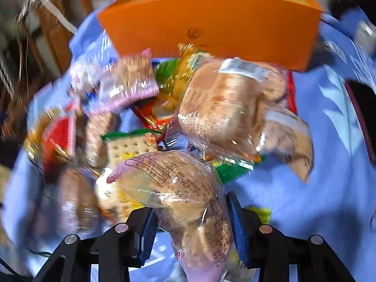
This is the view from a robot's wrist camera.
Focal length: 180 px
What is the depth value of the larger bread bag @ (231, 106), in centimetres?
12.5 centimetres
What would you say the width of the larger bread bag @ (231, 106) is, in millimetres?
73 millimetres
